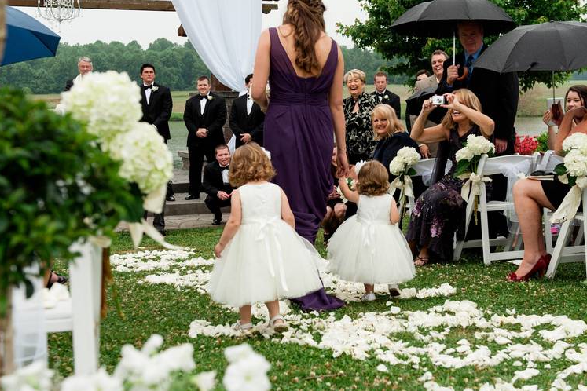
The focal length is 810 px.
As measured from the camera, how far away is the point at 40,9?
13652 millimetres

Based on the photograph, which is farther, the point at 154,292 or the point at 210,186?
the point at 210,186

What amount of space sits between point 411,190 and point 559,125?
161 cm

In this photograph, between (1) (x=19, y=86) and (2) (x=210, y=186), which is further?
(2) (x=210, y=186)

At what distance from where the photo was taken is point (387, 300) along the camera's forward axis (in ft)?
19.8

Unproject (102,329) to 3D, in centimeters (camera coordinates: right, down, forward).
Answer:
(-124, 87, 523)

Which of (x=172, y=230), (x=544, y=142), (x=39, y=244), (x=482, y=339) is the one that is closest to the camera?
(x=39, y=244)

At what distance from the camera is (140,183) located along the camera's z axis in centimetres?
230

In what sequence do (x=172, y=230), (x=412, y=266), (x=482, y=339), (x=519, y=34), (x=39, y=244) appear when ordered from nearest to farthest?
1. (x=39, y=244)
2. (x=482, y=339)
3. (x=412, y=266)
4. (x=519, y=34)
5. (x=172, y=230)

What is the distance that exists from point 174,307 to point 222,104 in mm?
7457

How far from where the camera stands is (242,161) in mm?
5047

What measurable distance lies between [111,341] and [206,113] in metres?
8.49

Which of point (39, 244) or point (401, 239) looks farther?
point (401, 239)

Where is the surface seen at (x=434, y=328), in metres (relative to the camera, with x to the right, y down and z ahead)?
(0.88, 0.83, 5.05)

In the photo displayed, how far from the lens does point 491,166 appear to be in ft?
24.4

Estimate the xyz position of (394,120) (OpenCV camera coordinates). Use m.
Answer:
(1.06, -0.78, 8.47)

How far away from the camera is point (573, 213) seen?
6.32 meters

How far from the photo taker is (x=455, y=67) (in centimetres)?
791

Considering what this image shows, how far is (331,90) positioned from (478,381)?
260 centimetres

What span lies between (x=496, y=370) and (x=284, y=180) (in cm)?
222

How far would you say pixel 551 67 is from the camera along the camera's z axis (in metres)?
6.62

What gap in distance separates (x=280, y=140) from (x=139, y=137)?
344 cm

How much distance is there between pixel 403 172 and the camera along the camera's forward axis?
27.0ft
